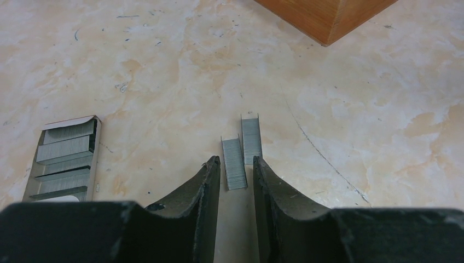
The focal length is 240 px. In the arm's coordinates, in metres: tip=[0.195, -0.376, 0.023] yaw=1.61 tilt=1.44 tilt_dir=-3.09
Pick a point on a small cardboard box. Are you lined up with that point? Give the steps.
Small cardboard box: at (62, 175)
Spot straight below the gripper: (237, 168)
Gap right in the image ≈ -0.116 m
Gap up in the image ≈ -0.004 m
Image right, in the arm's axes = (cos(yaw), sin(yaw)) = (cos(1.61), sin(1.61)) = (-0.039, 0.999)
Image up, in the arm's axes = (-sin(yaw), cos(yaw)) = (-0.999, -0.039)
Move = gap right × image right + gap up × image up = -0.116 × (-0.039, 0.999) + (-0.004) × (-0.999, -0.039) = (0.009, -0.116) m
New position = tip + move = (0.195, -0.376) + (0.009, -0.116) = (0.204, -0.492) m
Length of the move = √(0.009² + (-0.116)²) = 0.116 m
Lined up (within 0.02 m)? 0.116 ≥ 0.02, so no
